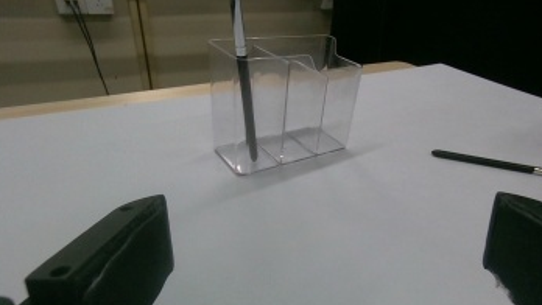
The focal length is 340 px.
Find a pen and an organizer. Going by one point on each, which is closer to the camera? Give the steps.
Pen: at (533, 170), depth ≈ 34.6 cm
Organizer: at (304, 80), depth ≈ 27.6 cm
Compare the depths: 27.6 < 34.6
Closer: organizer
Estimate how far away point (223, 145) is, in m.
0.302
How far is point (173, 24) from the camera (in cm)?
136.6
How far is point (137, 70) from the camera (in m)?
1.368
